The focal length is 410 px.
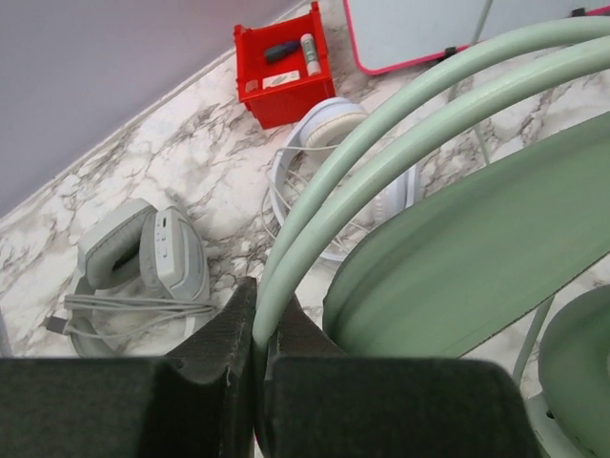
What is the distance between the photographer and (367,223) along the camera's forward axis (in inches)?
19.76

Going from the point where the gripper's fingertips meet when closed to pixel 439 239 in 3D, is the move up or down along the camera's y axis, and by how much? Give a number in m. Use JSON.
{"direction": "up", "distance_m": 0.018}

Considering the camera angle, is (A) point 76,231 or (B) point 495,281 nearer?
(B) point 495,281

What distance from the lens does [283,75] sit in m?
0.60

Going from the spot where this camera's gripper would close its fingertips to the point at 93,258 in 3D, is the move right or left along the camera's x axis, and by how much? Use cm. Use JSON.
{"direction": "left", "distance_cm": 22.2}

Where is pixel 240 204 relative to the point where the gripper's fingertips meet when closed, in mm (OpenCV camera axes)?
(-74, -53, 405)

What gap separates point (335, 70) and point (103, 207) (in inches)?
15.83

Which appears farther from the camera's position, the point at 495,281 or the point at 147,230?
the point at 147,230

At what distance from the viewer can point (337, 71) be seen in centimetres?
60.8

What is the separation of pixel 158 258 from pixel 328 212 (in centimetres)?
38.1

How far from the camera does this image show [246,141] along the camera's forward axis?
59.4 cm

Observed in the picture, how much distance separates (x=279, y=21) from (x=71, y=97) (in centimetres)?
35.0

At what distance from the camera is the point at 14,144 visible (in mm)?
590

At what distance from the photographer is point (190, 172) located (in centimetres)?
59.5

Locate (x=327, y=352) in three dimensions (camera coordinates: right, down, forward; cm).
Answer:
(0.4, 2.4, 8.0)

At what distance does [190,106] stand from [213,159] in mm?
119

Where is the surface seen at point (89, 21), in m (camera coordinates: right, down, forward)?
(-0.286, -0.275, 0.533)

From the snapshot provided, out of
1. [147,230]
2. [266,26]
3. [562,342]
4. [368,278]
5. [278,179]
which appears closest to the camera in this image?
[368,278]

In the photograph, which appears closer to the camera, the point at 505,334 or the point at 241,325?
the point at 241,325

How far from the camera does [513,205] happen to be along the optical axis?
105 millimetres

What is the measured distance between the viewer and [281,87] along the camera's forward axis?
1.697 feet

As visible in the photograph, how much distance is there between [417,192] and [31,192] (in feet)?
1.99

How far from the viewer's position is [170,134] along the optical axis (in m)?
0.63

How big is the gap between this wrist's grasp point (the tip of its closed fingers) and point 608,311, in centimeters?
16.1

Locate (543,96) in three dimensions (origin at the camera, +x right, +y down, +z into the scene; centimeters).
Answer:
(29.4, -16.3, 51.8)

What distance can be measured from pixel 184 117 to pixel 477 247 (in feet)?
2.01

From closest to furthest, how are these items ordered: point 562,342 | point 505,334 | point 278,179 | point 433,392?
point 433,392
point 562,342
point 505,334
point 278,179
